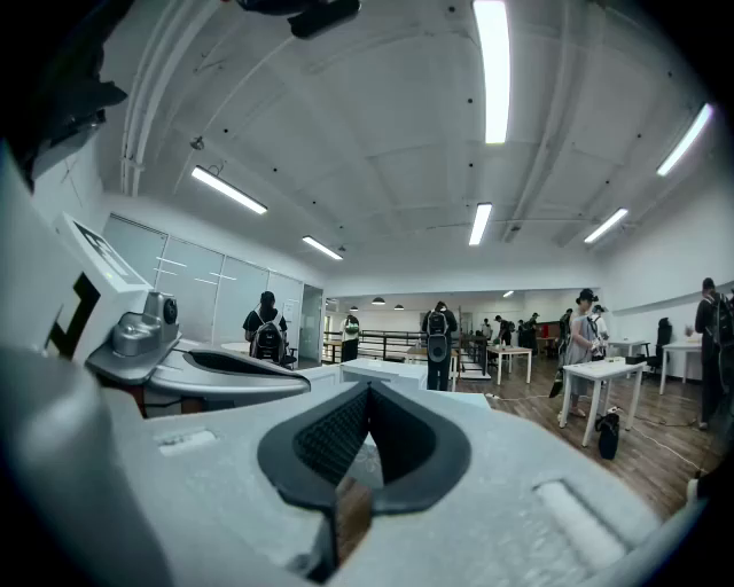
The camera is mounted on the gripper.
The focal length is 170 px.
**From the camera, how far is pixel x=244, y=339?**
299.1 centimeters

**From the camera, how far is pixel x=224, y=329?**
261.8 centimeters

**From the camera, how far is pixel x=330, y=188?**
290.9 centimeters

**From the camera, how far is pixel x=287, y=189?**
278.6 centimeters

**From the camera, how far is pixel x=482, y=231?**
239.9 centimeters

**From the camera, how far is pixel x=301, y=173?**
251.5 centimeters

